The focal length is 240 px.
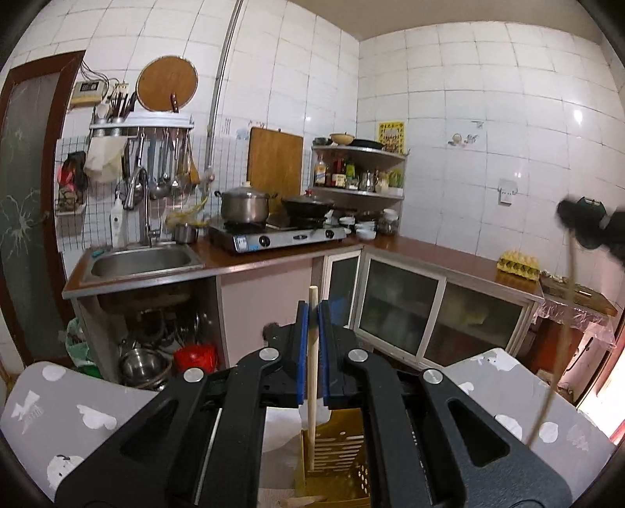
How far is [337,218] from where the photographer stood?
78.51 inches

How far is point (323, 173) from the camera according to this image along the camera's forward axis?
1788mm

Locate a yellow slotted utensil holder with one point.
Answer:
(336,465)

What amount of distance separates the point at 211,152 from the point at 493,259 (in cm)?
194.6

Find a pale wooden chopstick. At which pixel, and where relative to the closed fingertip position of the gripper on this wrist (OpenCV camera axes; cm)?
(311, 375), offset (0.0, 3.0, -1.9)

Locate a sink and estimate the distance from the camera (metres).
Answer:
(141, 262), 0.826 metres

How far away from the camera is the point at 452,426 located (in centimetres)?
4.0

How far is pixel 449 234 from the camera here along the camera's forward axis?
157.4 centimetres

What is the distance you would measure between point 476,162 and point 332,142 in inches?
42.99

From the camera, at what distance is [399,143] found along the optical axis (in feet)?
5.780

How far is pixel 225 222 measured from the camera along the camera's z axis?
1.206 metres

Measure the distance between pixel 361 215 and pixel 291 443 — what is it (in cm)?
190.9

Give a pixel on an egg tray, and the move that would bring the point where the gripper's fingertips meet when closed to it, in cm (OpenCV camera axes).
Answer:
(520, 266), offset (117.8, 6.3, 85.9)

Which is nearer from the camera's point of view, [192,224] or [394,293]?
[192,224]

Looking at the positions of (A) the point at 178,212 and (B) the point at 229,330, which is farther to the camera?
(A) the point at 178,212

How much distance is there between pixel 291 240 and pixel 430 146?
1310 millimetres

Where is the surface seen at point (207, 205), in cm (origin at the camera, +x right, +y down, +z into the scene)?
(-61.6, -25.7, 130.9)

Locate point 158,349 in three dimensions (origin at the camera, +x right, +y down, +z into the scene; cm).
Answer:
(-83.2, 54.1, 102.6)

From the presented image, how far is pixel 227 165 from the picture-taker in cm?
134.3

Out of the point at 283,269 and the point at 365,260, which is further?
the point at 365,260

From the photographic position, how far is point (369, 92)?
6.140 feet

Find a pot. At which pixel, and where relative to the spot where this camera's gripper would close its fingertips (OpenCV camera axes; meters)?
[244,205], offset (-0.316, -0.238, 0.959)
